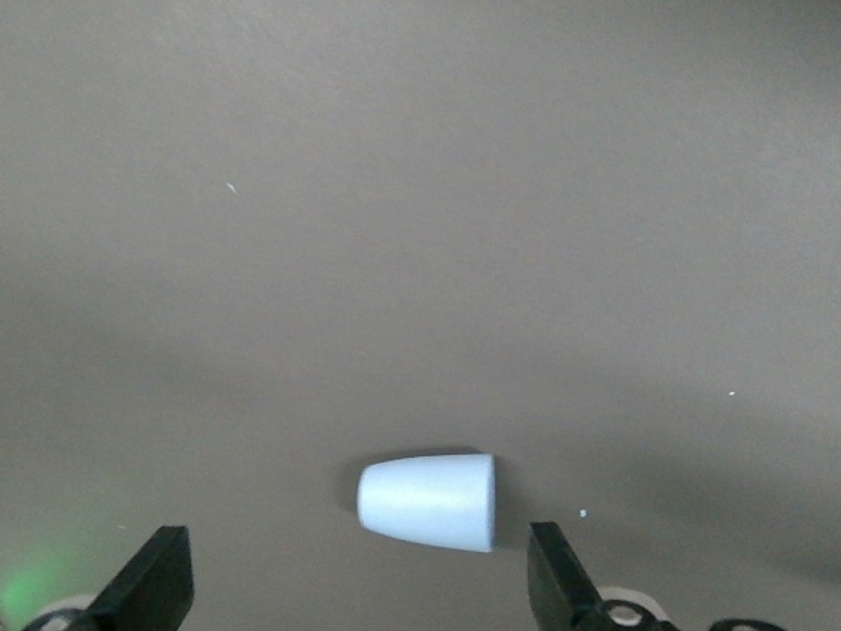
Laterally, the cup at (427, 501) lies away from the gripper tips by 3.3cm to the right.
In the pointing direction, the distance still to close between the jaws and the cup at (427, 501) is 29.8cm.
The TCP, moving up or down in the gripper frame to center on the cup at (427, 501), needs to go 9.3cm down.
